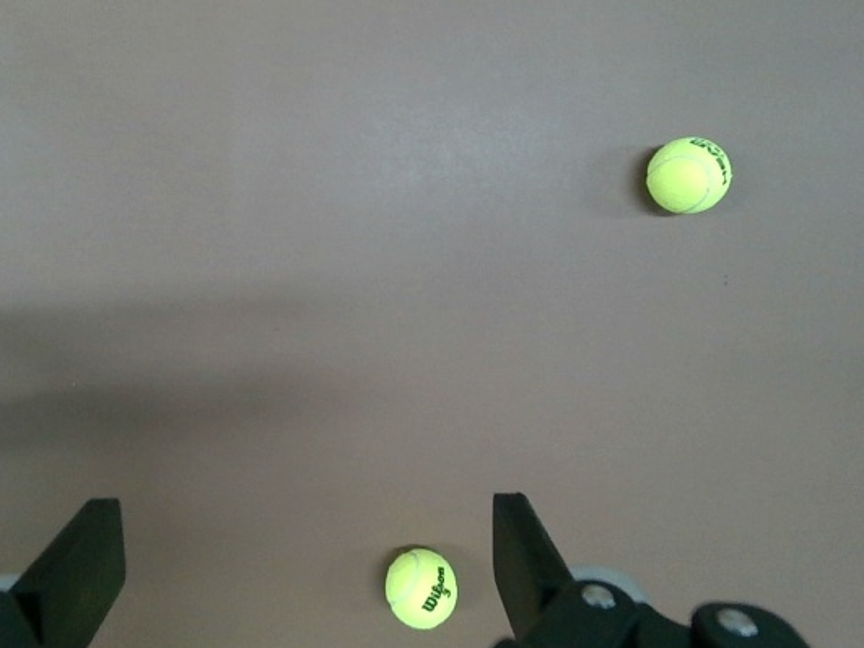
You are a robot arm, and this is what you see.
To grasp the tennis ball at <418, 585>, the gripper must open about 6.8 cm.
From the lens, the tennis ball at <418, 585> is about 57.5 cm away.
